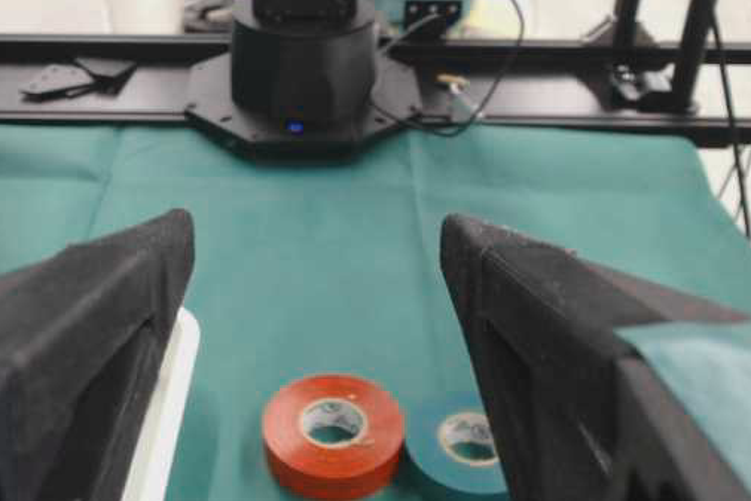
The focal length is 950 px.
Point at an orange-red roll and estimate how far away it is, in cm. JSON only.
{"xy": [351, 469], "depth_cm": 46.5}
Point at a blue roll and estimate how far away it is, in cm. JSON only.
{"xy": [449, 445], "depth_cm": 49.3}
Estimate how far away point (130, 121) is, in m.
0.845
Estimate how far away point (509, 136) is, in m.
0.829
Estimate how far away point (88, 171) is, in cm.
76.9
